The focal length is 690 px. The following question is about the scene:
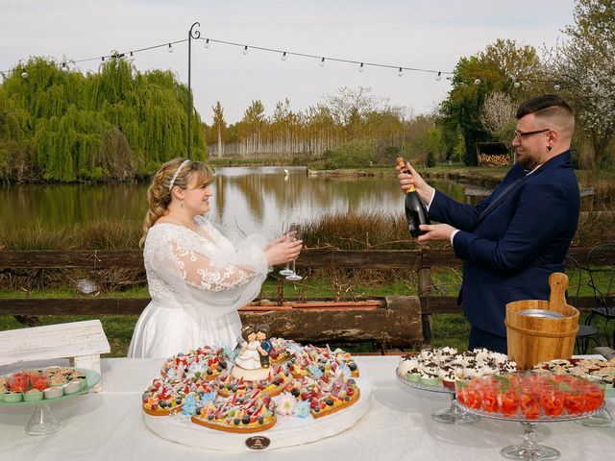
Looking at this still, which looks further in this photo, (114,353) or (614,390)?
(114,353)

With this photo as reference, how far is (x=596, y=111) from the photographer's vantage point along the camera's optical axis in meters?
25.5

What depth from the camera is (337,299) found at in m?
6.69

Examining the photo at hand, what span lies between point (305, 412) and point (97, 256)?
5.54 meters

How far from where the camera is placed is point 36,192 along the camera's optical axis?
26.4 meters

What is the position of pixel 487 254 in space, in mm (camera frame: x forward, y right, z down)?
(3332, 873, 114)

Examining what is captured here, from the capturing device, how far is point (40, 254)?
7.38m

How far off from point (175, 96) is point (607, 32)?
1790 centimetres

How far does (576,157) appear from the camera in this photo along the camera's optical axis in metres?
32.3

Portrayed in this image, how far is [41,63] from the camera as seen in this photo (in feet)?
93.6

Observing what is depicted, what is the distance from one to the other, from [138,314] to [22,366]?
13.9ft

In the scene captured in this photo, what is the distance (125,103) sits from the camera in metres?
28.8

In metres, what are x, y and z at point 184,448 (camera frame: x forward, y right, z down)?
(2.22, -0.40, 0.71)

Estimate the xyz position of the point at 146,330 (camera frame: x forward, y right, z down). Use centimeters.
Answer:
(377, -88, 55)

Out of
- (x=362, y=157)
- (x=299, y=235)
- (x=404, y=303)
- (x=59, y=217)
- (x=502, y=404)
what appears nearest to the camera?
(x=502, y=404)

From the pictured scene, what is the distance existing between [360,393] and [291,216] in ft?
53.8

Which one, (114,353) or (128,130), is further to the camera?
(128,130)

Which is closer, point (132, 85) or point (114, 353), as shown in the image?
point (114, 353)

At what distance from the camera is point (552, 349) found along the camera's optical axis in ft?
8.21

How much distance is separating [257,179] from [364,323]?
36276mm

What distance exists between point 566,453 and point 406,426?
53cm

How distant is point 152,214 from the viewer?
12.5 feet

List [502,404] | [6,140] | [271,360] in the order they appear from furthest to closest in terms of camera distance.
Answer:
[6,140] > [271,360] > [502,404]
